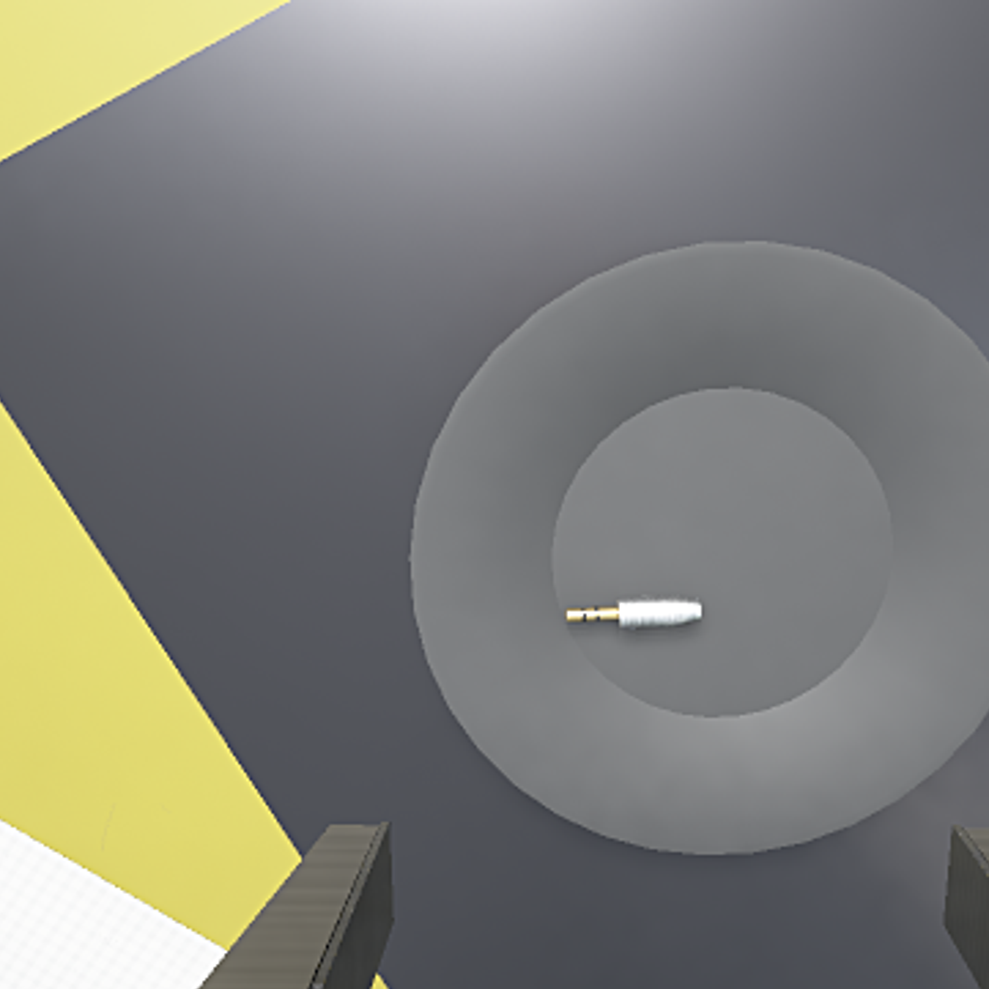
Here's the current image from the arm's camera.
Input: Must the jaws be moved left so they line up with the plate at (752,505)? (Y/N)
Output: N
Input: Which side would I find point (519,521) on relative to my fingers, left or right?
Output: My answer: left.
Input: Measure the gap from the fingertips to the plug.
Output: Approximately 12.4cm.
Input: After going 5.8cm forward, am I still short of the plate? (Y/N)
Output: Y
Input: from the fingertips, is point (661,332) under 30cm away
(Y/N)
Output: Y
Input: Compute the distance along the gripper's forward axis from the finger tips to point (519,521).
Output: About 12.5cm, forward only.
